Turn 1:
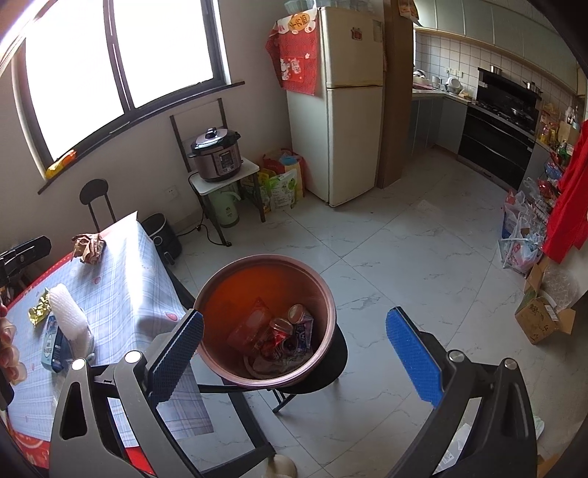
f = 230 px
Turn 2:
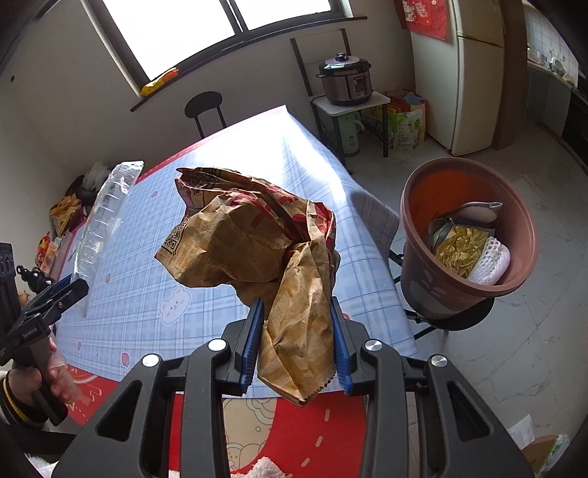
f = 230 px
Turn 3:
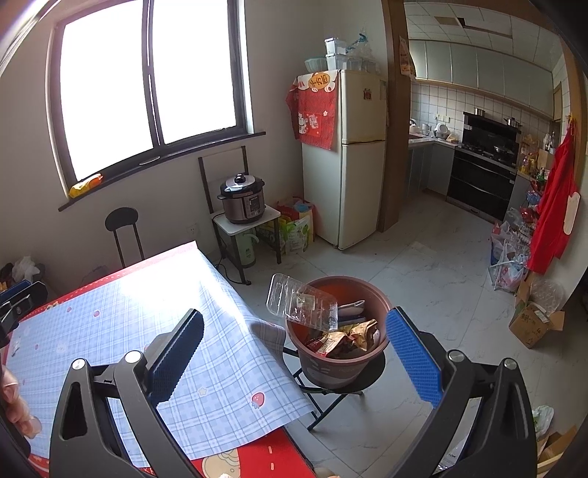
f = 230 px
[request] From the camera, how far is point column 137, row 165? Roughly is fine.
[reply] The camera is 1.20m from point column 137, row 165.
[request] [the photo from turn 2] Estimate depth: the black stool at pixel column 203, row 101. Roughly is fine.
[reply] Approximately 0.97m.
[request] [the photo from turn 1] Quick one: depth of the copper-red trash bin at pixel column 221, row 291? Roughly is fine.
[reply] Depth: 0.45m.
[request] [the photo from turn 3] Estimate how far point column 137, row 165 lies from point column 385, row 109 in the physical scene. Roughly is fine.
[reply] It's about 1.83m.
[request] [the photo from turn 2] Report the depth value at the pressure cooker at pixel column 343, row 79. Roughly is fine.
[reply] Somewhere near 0.90m.
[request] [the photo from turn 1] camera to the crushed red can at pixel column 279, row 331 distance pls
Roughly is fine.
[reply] The depth is 0.46m.
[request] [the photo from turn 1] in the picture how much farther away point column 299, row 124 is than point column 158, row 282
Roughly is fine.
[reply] Something like 0.98m.
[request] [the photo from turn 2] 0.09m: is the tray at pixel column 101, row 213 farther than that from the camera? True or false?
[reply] true
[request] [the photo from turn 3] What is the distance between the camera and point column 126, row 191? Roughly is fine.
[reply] Somewhere near 1.14m.
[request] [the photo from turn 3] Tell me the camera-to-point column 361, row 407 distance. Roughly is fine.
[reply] Roughly 0.84m.
